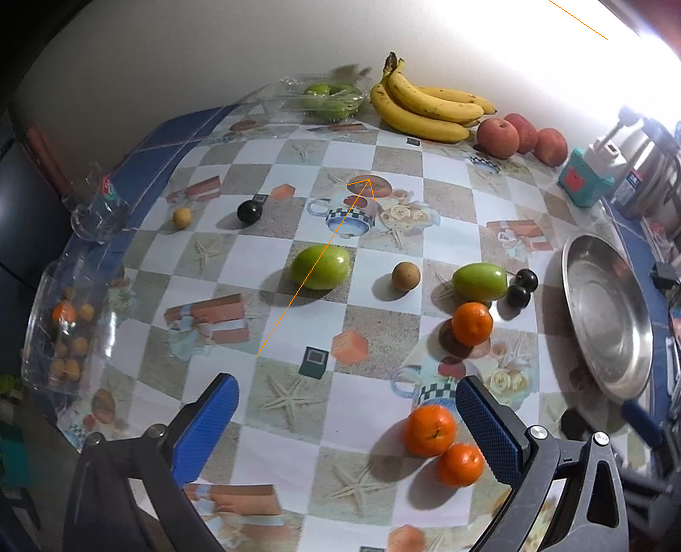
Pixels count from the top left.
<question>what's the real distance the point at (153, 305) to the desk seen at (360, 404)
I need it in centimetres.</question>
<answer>Around 23.7 cm.</answer>
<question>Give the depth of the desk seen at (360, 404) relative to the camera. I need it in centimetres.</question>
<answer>Around 19.4 cm.</answer>
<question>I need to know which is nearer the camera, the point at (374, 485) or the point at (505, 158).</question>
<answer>The point at (374, 485).</answer>
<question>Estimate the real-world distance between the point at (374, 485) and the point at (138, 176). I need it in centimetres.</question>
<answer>Around 59.5 cm.</answer>
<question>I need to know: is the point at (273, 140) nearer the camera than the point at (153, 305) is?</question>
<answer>No.</answer>
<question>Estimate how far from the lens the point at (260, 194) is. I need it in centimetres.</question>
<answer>Around 29.1 cm.</answer>
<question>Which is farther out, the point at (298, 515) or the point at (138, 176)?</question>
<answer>The point at (138, 176).</answer>
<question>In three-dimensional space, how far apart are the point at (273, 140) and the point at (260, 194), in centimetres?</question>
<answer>Around 12.6 cm.</answer>
